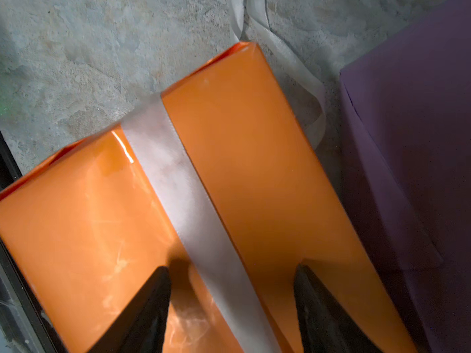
Check whether the white ribbon at x=177, y=188 sits less than 6.1 centimeters away from the jaw tips. Answer in JSON.
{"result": true}
